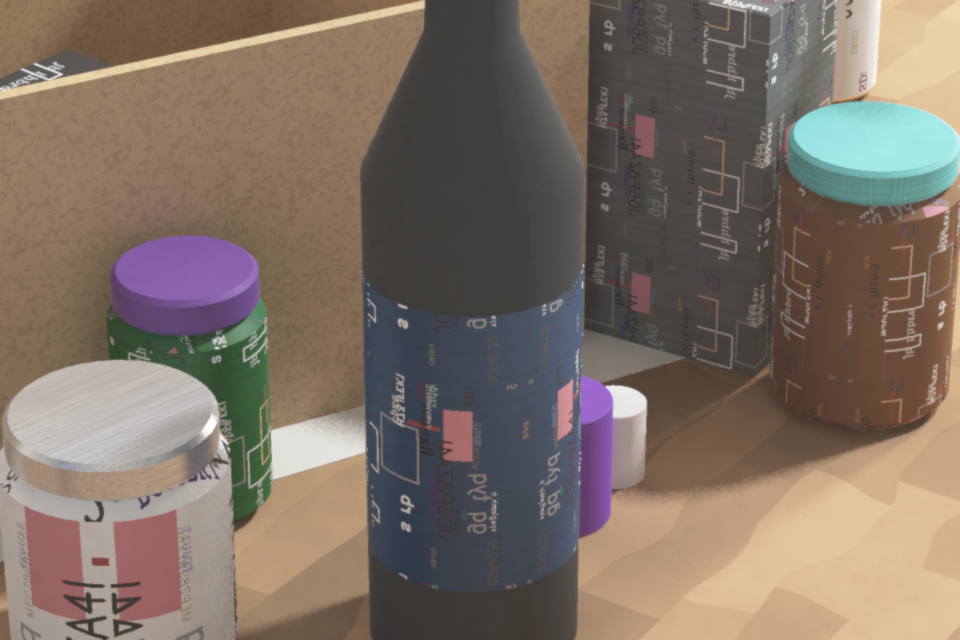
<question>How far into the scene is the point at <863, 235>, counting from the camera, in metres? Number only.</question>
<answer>1.26</answer>
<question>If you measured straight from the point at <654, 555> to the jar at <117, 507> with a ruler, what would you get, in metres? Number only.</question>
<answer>0.23</answer>
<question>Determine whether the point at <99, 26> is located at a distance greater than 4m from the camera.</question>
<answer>No</answer>
